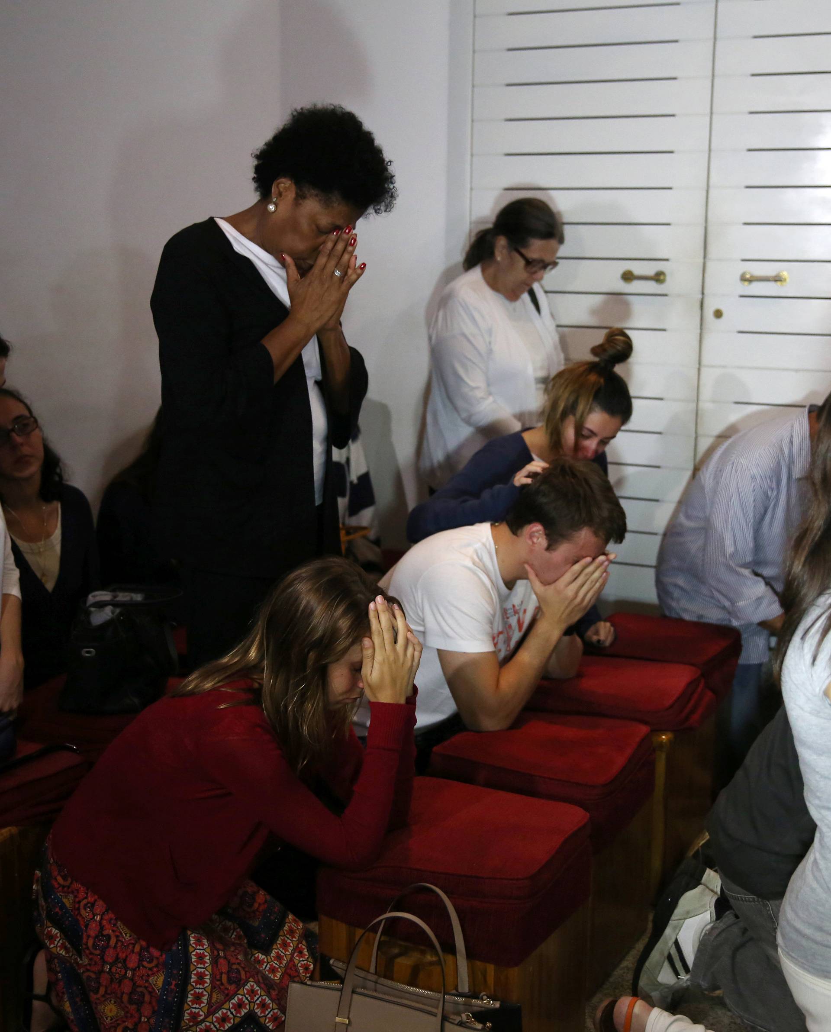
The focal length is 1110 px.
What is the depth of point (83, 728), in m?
2.150
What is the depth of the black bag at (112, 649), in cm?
216.8
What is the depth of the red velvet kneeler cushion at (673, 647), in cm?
276.6
